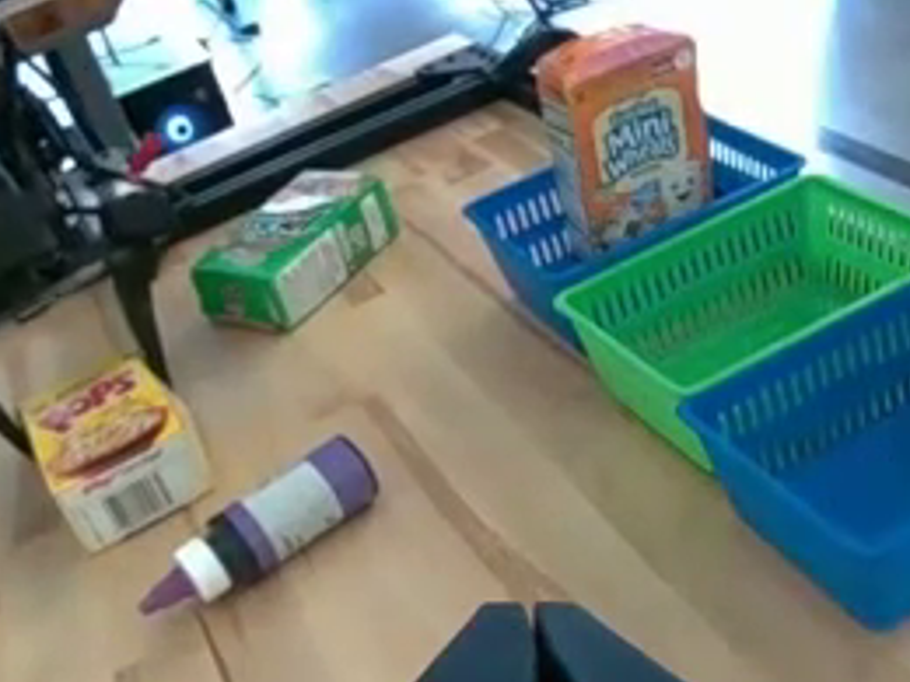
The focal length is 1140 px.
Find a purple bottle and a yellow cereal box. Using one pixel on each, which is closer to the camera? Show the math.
Purple bottle: pixel (320, 494), depth ~ 51.6 cm
Yellow cereal box: pixel (110, 424), depth ~ 58.2 cm
Depths: 51.6 < 58.2
Closer: purple bottle
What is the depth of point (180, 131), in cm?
246.1
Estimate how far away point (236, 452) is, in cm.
60.9
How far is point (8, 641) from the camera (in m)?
0.54
